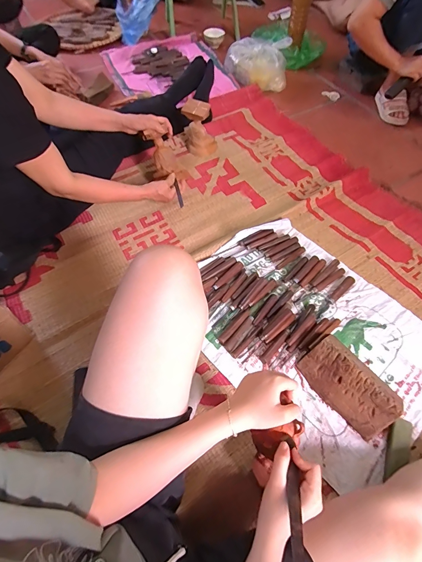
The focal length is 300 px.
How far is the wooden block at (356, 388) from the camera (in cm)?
67.7
